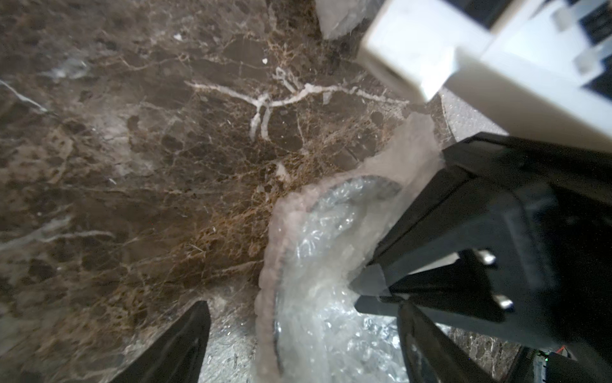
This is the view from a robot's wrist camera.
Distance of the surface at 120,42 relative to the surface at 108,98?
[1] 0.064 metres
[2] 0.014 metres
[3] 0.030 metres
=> [3] 0.030 metres
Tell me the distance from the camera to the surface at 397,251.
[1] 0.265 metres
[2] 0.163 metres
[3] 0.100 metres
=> [3] 0.100 metres
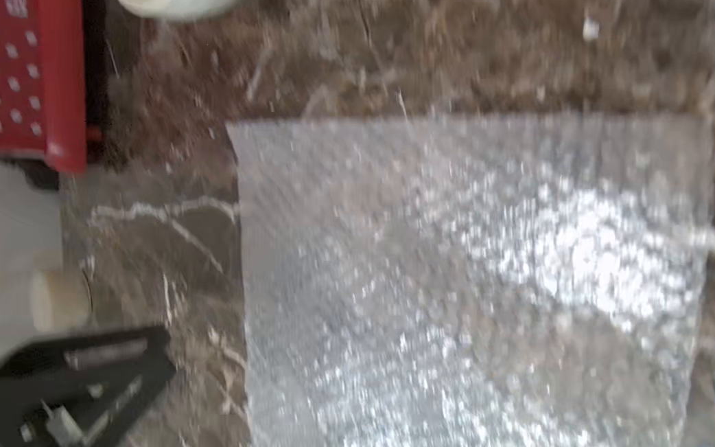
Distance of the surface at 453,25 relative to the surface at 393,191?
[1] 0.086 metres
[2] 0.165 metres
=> [1] 0.086 metres
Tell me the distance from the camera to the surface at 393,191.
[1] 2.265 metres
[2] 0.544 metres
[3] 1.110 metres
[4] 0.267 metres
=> [4] 0.267 metres
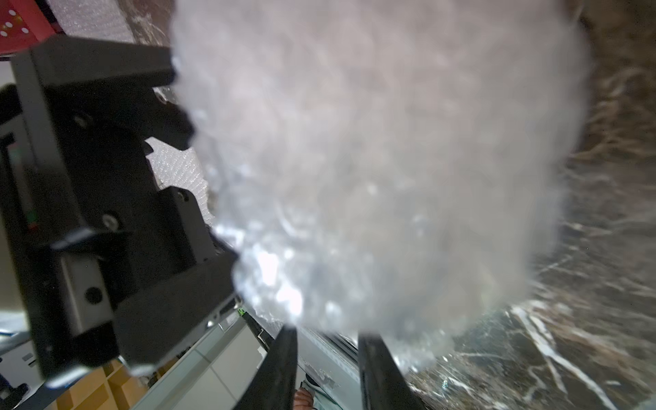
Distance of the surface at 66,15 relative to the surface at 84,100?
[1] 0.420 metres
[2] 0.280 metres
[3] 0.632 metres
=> [1] 0.420 metres
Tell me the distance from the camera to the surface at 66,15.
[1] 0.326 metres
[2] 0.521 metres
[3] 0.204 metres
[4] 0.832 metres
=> [1] 0.326 metres
